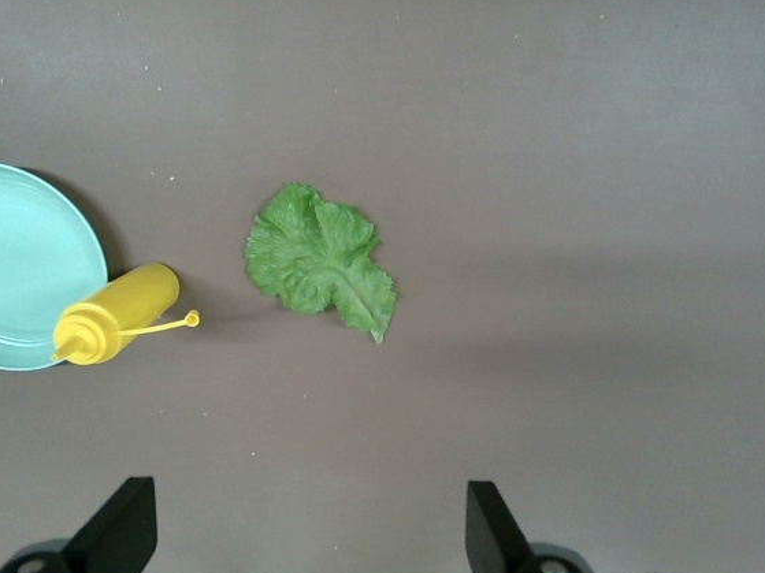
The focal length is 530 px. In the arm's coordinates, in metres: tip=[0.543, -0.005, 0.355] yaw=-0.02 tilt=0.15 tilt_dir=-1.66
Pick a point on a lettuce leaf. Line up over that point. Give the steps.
Lettuce leaf: at (318, 260)
Going straight down, the gripper lands at: (339, 268)
Gap right in the picture ≈ -0.020 m
Gap up in the picture ≈ 0.008 m
Picture right, in the arm's axes = (cos(yaw), sin(yaw)) = (cos(-0.02), sin(-0.02)) = (1.000, -0.020)
Picture up, in the arm's axes = (-sin(yaw), cos(yaw)) = (0.020, 1.000)
Move = gap right * picture right + gap up * picture up = -0.020 * (1.000, -0.020) + 0.008 * (0.020, 1.000) = (-0.020, 0.008) m
Goal = tip + move = (0.543, -0.005) + (-0.020, 0.008) = (0.523, 0.003) m
Length of the move = sqrt((-0.020)^2 + 0.008^2) = 0.022 m
Lined up before moving (within 0.02 m)? 0.022 >= 0.02, so no
